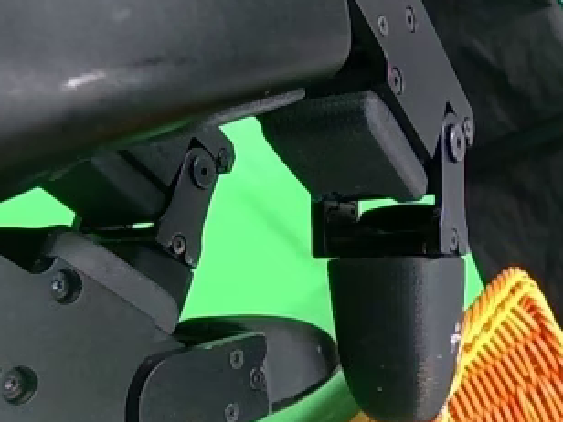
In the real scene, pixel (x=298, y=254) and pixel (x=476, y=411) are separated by 13.7 centimeters, point to point.
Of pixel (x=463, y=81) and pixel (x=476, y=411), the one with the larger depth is pixel (x=463, y=81).
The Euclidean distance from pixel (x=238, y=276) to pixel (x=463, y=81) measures 58.9 centimeters.
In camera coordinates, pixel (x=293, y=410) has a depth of 30.8 centimeters.
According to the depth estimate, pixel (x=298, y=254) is 35.5 centimeters from the camera.
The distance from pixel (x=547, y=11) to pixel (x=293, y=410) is 62.6 centimeters.
